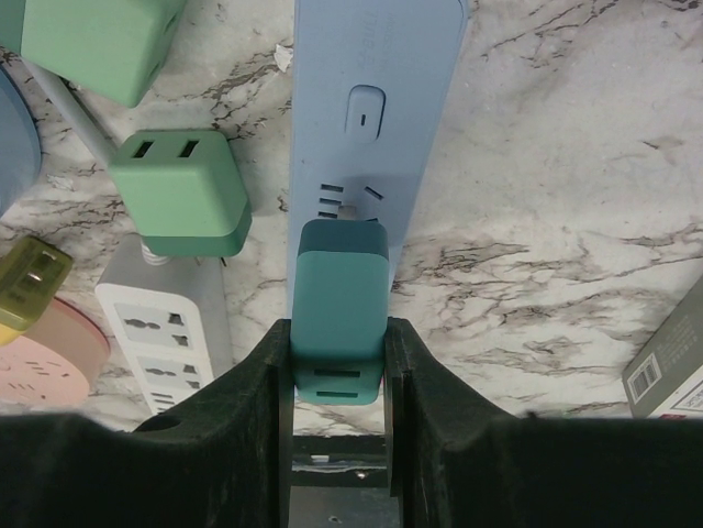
### In pixel coordinates, is x of the teal plug seen at [341, 274] minus x of the yellow plug seen at [8, 305] negative or positive?
positive

### For the shortest reach from an image edge to the yellow plug seen at [8, 305], should the arm enter from the right or left edge?
left

### To get the yellow plug seen at [8, 305] sharp after focusing on the teal plug seen at [341, 274], would the focus have to move closer in?
no

### If this photo were rotated 180 degrees, which would then sit nearer the top edge, the yellow plug seen at [8, 305] or the switch?
the yellow plug

### If a depth cutoff kept only the closer of the switch and the yellow plug seen at [8, 305], would the switch be kept?
yes

